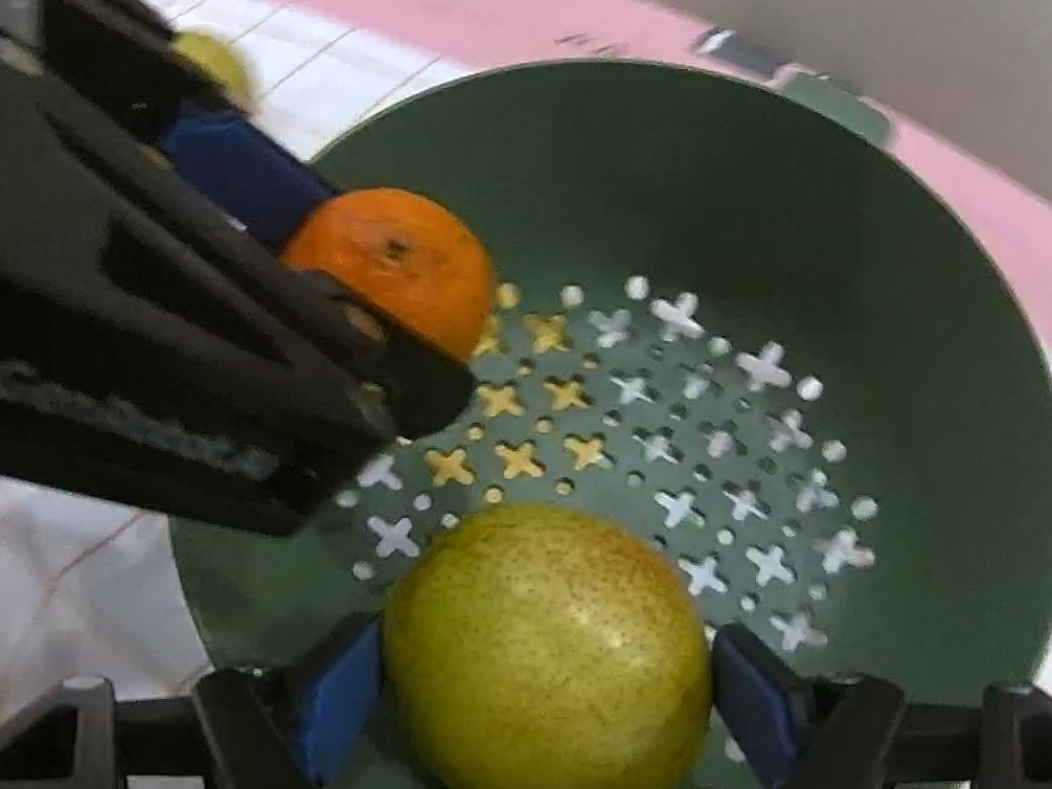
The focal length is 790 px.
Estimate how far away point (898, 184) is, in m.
0.164
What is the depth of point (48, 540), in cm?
20.0
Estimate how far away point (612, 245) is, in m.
0.204
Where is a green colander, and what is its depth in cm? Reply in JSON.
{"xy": [751, 352], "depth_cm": 20.4}
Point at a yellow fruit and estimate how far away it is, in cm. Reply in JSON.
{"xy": [542, 639], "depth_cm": 11.8}
